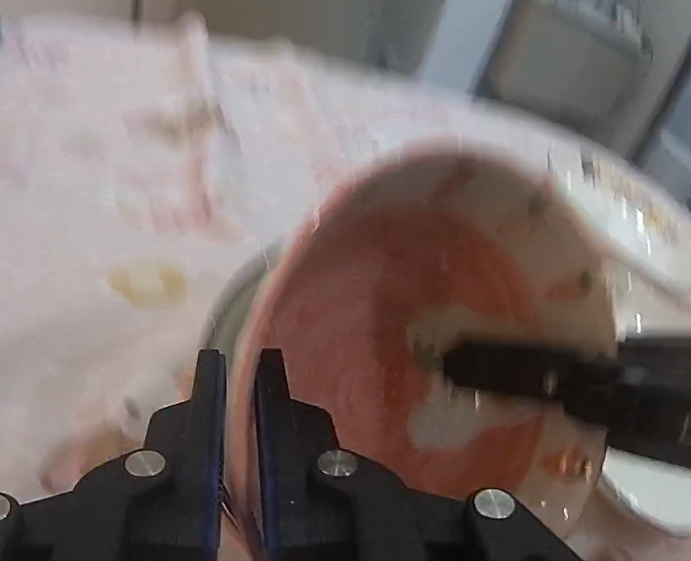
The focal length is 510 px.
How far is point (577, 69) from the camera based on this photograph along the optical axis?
169.6 cm

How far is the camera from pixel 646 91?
185.4 centimetres

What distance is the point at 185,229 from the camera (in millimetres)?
270

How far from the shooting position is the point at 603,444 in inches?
4.94

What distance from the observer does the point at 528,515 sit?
0.230ft

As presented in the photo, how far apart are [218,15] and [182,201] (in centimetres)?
103.0

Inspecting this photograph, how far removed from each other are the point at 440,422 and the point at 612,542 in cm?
15.6

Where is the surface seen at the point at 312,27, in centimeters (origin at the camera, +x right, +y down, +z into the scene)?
(-6.5, -65.4, 120.3)

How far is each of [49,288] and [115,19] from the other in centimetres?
145.4

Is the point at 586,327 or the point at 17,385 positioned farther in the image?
the point at 17,385

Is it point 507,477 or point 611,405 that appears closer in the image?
point 611,405

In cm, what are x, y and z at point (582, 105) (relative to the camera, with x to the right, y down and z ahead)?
(102.0, -68.0, 186.2)

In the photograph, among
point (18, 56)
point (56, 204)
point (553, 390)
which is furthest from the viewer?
point (18, 56)

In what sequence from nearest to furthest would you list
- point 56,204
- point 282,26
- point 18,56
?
point 56,204 < point 18,56 < point 282,26

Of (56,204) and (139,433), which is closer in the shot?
(139,433)

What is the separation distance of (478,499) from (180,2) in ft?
4.886

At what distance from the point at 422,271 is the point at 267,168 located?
0.704 feet

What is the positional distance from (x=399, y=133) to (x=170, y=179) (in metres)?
0.227

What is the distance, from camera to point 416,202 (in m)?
0.130

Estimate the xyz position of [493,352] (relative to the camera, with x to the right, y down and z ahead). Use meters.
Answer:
(0.045, 0.022, 0.148)

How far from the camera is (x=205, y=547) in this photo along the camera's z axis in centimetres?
6.6

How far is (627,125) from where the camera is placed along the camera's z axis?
198.5 centimetres

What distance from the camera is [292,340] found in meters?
0.138
